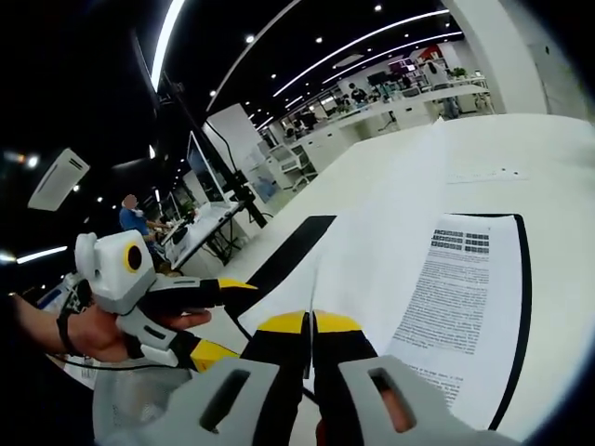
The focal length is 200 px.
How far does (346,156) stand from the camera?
0.887m

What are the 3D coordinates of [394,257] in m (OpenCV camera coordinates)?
(0.126, 0.043, 0.254)

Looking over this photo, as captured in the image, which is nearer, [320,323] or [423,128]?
[320,323]

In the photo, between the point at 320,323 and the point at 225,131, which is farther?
the point at 225,131

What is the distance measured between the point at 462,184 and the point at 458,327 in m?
0.294

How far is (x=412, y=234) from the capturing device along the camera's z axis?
0.268 m

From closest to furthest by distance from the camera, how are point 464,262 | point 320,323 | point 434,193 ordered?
point 320,323 < point 464,262 < point 434,193

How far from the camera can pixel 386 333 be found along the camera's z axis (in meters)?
0.173

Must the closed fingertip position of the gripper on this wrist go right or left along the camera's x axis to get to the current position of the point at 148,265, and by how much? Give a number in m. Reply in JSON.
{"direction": "left", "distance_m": 0.168}

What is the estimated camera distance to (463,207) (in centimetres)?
25.0

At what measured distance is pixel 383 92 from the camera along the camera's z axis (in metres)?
4.138

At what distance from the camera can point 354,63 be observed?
4.275 metres

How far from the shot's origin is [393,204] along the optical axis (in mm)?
373

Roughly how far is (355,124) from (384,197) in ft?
8.995

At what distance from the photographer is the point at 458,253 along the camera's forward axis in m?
0.192

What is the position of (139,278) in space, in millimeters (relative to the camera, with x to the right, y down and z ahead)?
(-162, 50, 138)

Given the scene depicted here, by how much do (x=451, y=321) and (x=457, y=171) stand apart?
0.351 meters

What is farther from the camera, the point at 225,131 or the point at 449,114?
the point at 225,131

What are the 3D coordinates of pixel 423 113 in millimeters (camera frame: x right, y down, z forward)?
(1268, -1216, 1562)

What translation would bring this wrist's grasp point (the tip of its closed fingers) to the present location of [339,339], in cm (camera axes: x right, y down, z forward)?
(1.1, -1.3, -5.0)

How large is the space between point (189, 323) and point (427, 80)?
485.0 cm

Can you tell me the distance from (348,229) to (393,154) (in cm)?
39.6

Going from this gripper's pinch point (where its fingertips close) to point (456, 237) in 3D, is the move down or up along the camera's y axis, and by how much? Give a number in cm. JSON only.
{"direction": "up", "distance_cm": 4.8}

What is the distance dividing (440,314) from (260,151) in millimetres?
3890

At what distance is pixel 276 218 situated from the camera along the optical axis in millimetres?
662

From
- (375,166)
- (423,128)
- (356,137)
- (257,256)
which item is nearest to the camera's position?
(257,256)

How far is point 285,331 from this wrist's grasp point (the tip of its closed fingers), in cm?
4.8
